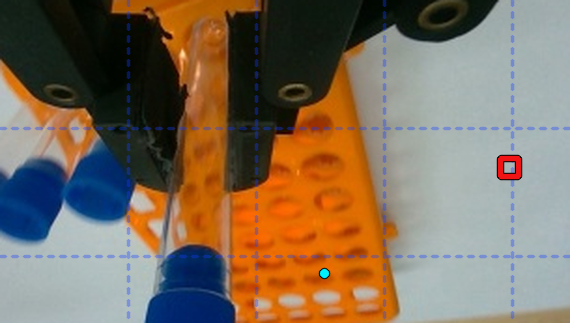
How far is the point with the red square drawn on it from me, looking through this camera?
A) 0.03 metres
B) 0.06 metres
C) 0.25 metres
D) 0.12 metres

C) 0.25 metres

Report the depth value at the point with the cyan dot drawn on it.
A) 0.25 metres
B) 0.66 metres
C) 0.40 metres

A) 0.25 metres

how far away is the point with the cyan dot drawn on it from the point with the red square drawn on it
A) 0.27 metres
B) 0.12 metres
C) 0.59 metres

B) 0.12 metres

